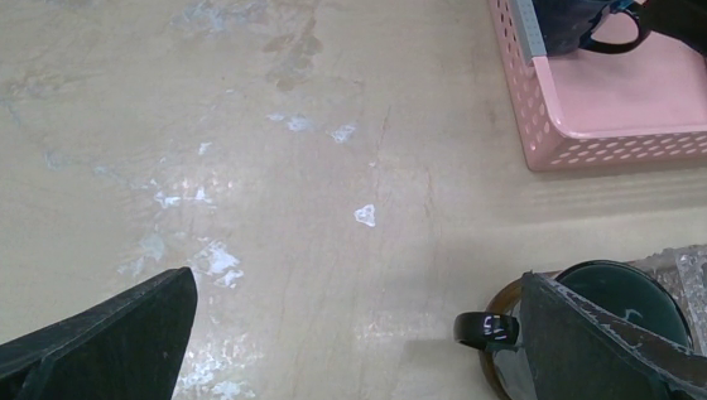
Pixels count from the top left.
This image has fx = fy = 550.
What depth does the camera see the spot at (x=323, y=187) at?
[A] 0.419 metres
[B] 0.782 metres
A
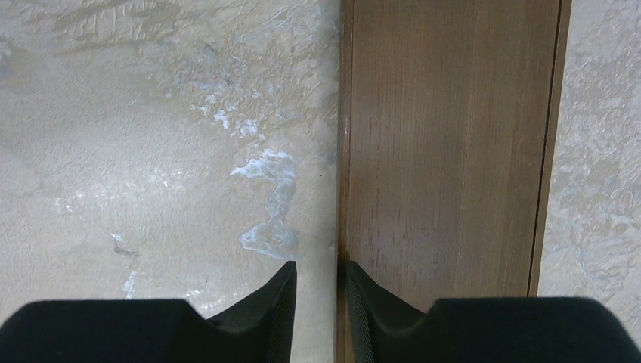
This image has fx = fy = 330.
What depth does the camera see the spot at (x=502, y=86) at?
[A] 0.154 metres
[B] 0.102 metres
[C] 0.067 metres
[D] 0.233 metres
A
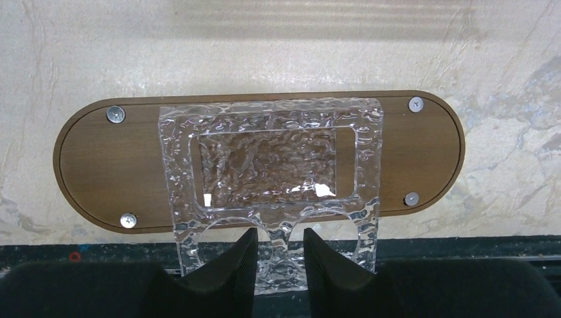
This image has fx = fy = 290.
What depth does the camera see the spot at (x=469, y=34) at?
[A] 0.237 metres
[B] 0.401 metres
A
